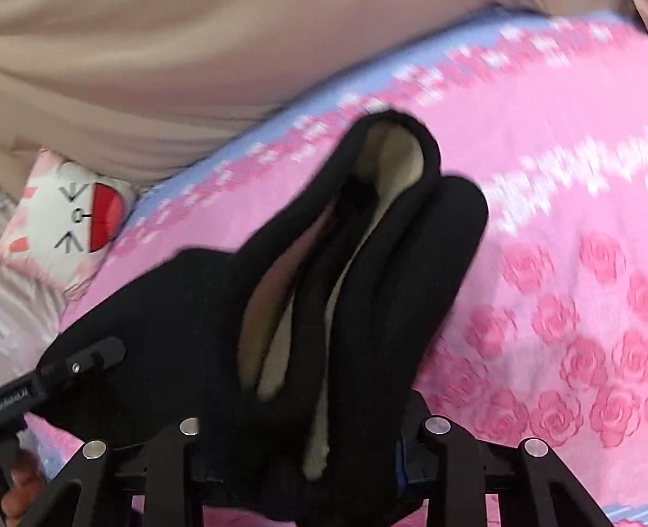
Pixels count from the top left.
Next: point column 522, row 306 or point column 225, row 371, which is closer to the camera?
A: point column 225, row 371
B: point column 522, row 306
A
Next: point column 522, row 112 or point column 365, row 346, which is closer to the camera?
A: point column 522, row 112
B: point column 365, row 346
B
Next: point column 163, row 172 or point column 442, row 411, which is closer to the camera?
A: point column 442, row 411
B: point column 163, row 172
A
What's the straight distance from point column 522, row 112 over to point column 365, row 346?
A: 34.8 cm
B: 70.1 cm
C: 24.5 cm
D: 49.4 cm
A
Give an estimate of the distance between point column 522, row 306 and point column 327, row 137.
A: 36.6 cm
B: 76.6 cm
A
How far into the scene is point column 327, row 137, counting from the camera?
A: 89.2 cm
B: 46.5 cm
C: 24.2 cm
B
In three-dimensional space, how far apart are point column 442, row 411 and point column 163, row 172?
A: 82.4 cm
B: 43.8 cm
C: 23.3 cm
A
